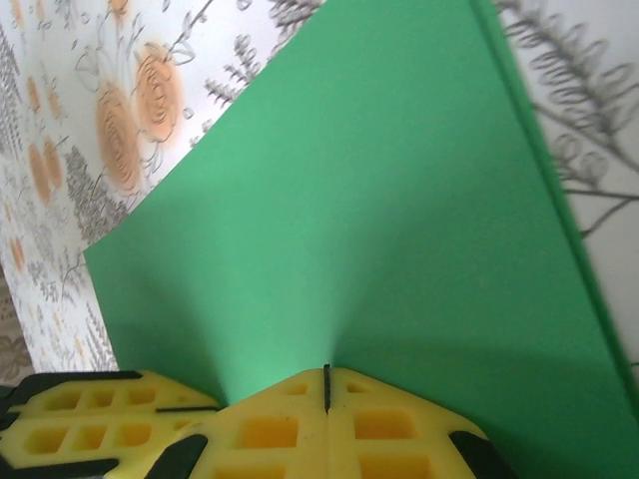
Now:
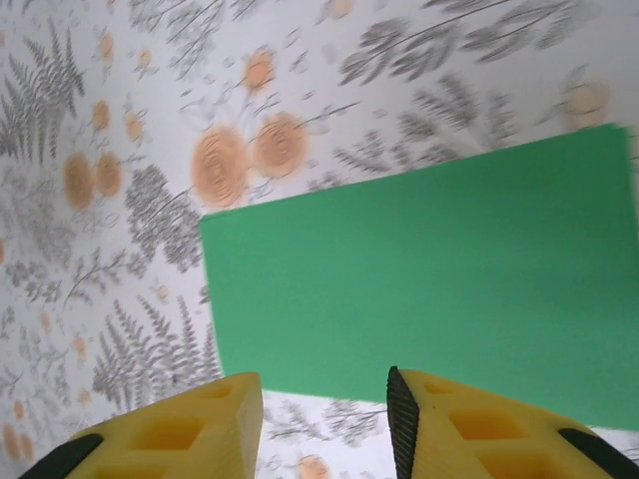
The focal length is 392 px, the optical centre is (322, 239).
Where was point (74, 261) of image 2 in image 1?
[56, 261]
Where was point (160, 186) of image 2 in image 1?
[84, 170]
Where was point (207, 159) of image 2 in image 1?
[106, 128]
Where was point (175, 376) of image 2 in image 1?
hidden
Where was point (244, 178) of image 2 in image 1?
[137, 147]
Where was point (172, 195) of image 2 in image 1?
[93, 180]
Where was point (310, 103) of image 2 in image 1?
[170, 15]
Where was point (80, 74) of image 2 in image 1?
[11, 49]
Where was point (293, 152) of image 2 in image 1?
[169, 99]
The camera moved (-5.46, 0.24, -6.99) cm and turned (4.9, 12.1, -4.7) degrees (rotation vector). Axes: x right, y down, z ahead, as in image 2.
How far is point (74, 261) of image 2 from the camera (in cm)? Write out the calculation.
Match in image 1: (56, 261)
Lens distortion: small
Corrected for the turn = (56, 261) rotated by (-4.9, -12.1, 4.7) degrees = (-93, 272)
Parallax in x = -93 - 74 = -167 px
Pixels from centre = -93 - 322 = -415 px
Depth = (focal length × move right - pixels from centre × move ahead) / parallax = (392 × (-5.46) - (-415) × (-6.99)) / (-167) = (-2140.32 - 2900.85) / (-167) = -5041.17 / (-167) = 30.2 cm
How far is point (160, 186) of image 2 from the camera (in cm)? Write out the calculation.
Match in image 1: (84, 170)
Lens distortion: small
Corrected for the turn = (84, 170) rotated by (-4.9, -12.1, 4.7) degrees = (-36, 169)
Parallax in x = -36 - 160 = -196 px
Pixels from centre = -36 - 322 = -358 px
Depth = (focal length × move right - pixels from centre × move ahead) / parallax = (392 × (-5.46) - (-358) × (-6.99)) / (-196) = (-2140.32 - 2502.42) / (-196) = -4642.74 / (-196) = 23.7 cm
